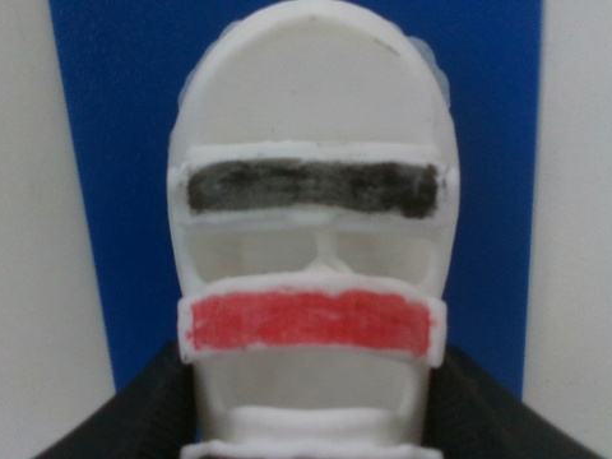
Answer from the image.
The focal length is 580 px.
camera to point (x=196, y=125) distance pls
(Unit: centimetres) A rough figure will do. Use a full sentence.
Looking through the camera, point (x=196, y=125) is about 10 cm away.
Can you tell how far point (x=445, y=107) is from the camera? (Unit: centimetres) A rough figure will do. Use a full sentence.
The camera is separated from point (x=445, y=107) by 12 cm.
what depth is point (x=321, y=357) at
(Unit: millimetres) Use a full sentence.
Point (x=321, y=357) lies at roughly 91 mm from the camera.
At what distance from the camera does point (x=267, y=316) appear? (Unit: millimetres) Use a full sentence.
Measured from the camera, point (x=267, y=316) is 91 mm away.
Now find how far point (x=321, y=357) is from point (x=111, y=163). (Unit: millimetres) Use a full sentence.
Going straight from point (x=111, y=163) to point (x=321, y=357) covers 71 mm.
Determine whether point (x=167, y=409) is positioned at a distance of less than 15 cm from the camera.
Yes
